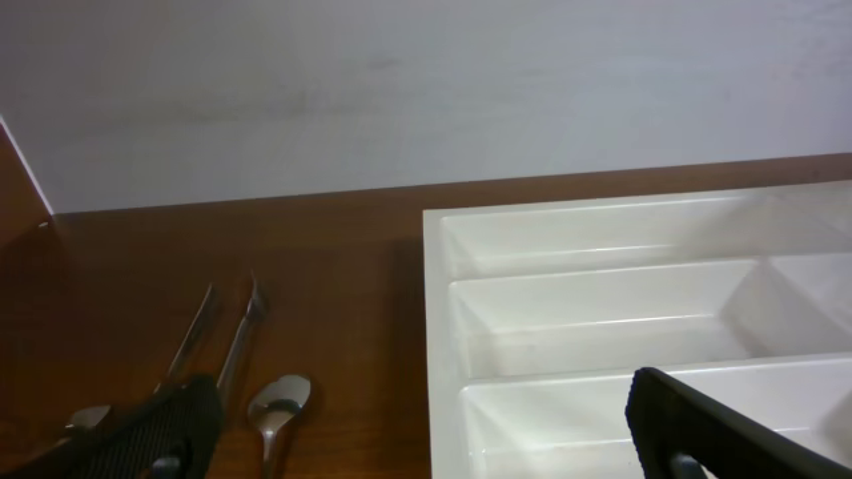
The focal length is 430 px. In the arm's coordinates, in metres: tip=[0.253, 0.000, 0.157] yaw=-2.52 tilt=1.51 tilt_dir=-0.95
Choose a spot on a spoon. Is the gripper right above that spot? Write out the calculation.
Spoon: pixel (280, 401)
Going straight down, the gripper lands: below the image
Error right in the image ≈ -0.116 m
Error up in the image ≈ 0.142 m
Image right, in the arm's axes = (cos(yaw), sin(yaw)) = (cos(-2.52), sin(-2.52)) = (-0.813, -0.582)
Image up, in the arm's axes = (-sin(yaw), cos(yaw)) = (0.582, -0.813)
Move = error right × image right + error up × image up = -0.116 × (-0.813, -0.582) + 0.142 × (0.582, -0.813) = (0.177, -0.048) m
Goal = tip + move = (0.253, 0.000) + (0.177, -0.048) = (0.430, -0.048) m
Length of the move = √(0.177² + (-0.048)²) = 0.183 m
Lined up (within 0.02 m)? 0.183 ≥ 0.02, so no
